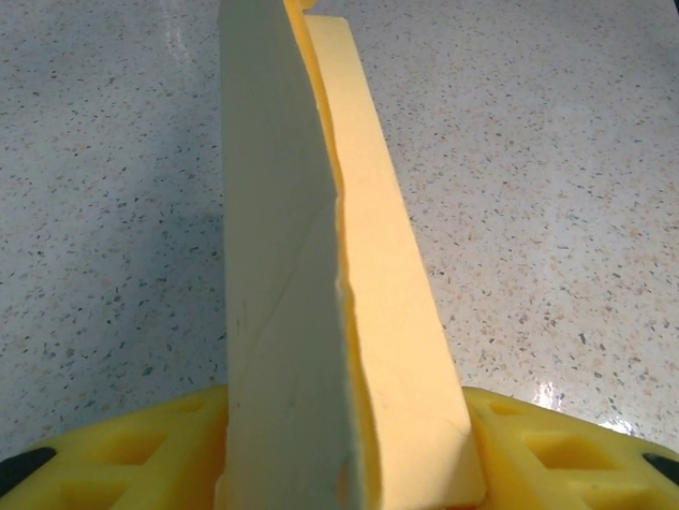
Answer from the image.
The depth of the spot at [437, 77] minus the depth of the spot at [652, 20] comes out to -8 cm.
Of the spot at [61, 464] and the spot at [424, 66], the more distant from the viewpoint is the spot at [424, 66].
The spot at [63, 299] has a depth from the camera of 19 cm.
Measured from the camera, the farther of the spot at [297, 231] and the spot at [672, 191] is the spot at [672, 191].
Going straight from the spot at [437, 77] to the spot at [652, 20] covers 26 cm.
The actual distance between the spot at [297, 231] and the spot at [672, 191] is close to 28 cm.
